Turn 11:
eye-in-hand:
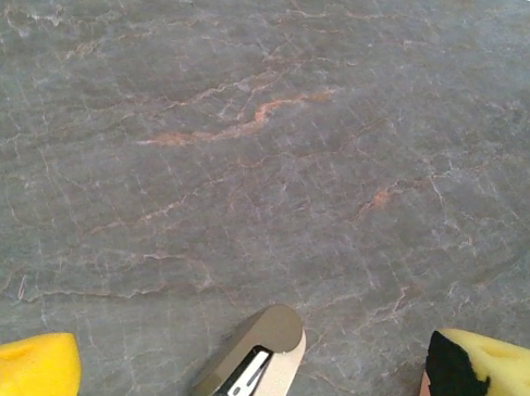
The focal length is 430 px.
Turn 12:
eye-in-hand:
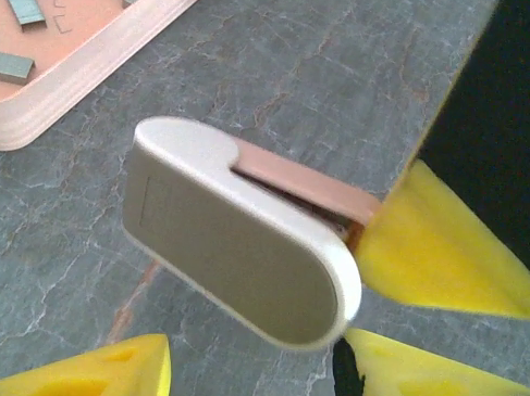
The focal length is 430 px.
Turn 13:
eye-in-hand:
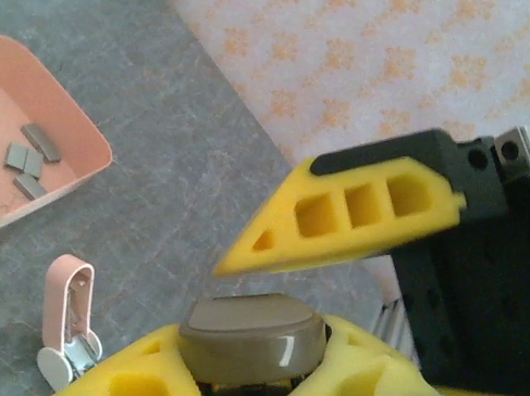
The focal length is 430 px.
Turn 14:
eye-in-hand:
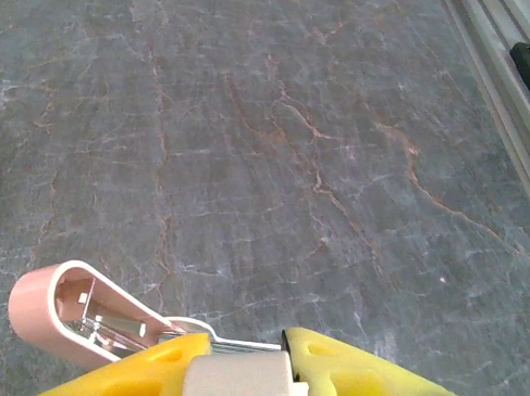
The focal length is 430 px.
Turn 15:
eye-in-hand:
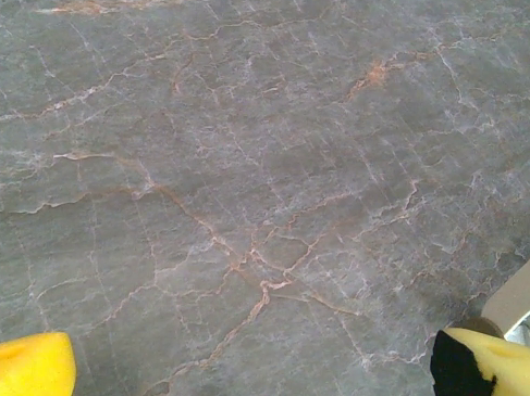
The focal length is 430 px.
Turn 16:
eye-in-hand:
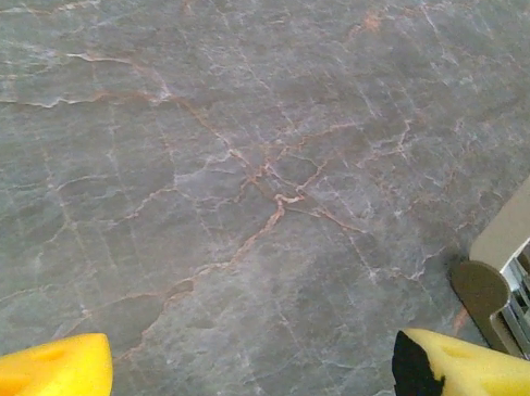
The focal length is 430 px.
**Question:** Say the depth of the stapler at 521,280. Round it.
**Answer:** 21 centimeters

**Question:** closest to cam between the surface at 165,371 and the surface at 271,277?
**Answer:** The surface at 165,371

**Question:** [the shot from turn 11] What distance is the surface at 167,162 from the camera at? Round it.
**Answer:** 28 centimeters

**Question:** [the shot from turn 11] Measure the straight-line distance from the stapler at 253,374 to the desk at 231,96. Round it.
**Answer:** 20 centimeters

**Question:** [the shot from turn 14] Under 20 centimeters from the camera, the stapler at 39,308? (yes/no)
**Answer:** Yes

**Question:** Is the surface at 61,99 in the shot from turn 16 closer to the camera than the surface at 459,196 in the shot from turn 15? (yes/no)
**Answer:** Yes

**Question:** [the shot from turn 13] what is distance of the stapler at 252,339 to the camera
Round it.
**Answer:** 7 centimeters

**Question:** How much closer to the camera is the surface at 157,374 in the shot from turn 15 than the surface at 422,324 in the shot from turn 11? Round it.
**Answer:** 14 centimeters

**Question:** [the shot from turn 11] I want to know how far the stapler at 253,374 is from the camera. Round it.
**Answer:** 22 centimeters

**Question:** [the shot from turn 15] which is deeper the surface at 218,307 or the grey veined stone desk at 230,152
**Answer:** The grey veined stone desk at 230,152

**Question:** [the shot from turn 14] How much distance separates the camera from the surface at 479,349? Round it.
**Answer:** 20 centimeters

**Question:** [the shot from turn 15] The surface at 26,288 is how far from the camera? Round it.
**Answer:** 15 centimeters

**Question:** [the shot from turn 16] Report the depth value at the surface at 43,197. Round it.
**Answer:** 14 centimeters

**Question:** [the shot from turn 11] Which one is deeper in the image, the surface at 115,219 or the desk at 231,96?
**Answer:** The desk at 231,96

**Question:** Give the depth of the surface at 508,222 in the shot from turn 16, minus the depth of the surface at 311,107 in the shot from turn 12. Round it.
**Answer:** -5 centimeters

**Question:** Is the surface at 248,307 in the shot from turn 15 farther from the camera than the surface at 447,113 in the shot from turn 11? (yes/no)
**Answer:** No

